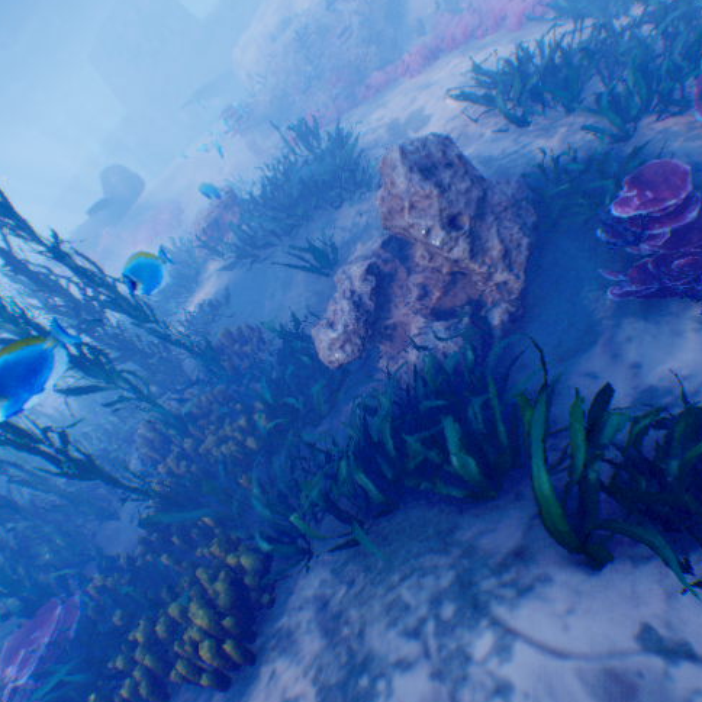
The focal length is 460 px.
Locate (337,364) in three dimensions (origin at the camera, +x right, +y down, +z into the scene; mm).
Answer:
(-197, 176, 6881)

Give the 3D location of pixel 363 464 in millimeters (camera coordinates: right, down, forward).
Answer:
(149, 1302, 5523)

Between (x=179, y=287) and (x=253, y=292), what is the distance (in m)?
3.62

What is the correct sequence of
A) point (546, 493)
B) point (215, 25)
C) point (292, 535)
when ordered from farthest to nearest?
1. point (215, 25)
2. point (292, 535)
3. point (546, 493)

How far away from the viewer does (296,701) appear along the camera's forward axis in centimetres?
416

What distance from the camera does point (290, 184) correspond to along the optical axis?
433 inches

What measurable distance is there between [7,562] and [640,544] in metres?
8.78

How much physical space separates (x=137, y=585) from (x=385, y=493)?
4.31 m

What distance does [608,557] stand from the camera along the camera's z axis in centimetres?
319

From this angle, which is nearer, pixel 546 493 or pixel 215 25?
pixel 546 493

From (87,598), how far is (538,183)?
29.7 ft

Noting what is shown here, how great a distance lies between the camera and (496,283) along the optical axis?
244 inches

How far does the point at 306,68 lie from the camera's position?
1712cm

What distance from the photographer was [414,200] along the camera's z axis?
228 inches

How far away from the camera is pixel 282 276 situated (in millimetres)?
10248

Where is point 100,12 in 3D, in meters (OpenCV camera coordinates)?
(-21.04, -28.59, 37.36)

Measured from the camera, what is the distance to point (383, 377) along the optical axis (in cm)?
759

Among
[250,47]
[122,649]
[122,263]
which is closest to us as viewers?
[122,649]

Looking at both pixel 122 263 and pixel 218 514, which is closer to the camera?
pixel 218 514

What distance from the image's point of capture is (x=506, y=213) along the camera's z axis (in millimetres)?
6062

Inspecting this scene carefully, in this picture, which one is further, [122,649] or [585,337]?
[122,649]

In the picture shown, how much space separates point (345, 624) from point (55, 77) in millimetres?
55811

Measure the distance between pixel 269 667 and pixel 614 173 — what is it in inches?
278
